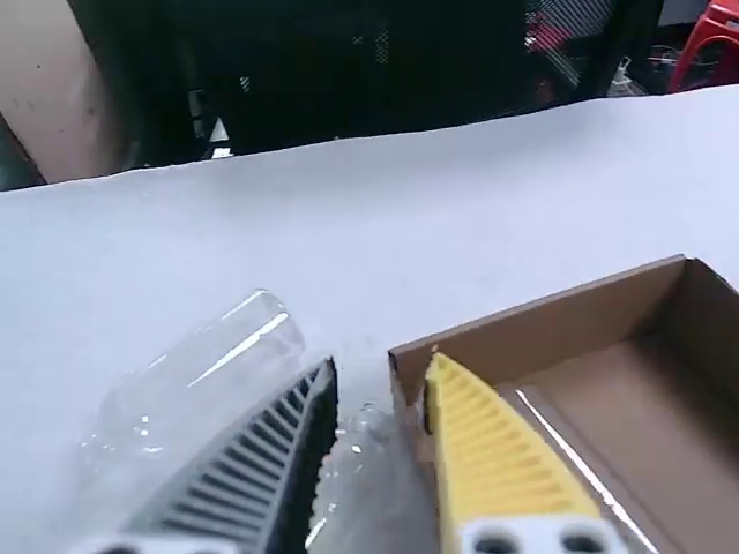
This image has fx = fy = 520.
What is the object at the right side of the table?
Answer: It is an open brown cardboard box.
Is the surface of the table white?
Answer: Yes, the table surface is white.
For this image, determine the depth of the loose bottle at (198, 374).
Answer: approx. 27.6 centimetres
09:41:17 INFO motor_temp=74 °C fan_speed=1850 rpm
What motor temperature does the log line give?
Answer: 74 °C
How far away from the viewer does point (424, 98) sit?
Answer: approx. 55.8 centimetres
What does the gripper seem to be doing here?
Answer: It seems to be picking up clear objects and sorting them into a container.
